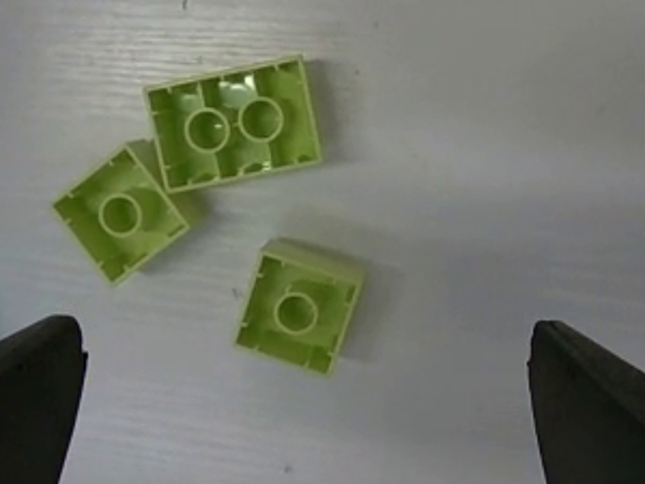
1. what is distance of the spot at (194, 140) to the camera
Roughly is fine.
0.25 metres
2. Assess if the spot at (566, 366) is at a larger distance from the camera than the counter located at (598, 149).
no
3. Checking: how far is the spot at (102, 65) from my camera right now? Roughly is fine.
0.27 metres
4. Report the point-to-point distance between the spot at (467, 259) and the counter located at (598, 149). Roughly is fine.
0.05 metres
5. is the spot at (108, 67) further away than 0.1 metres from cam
yes
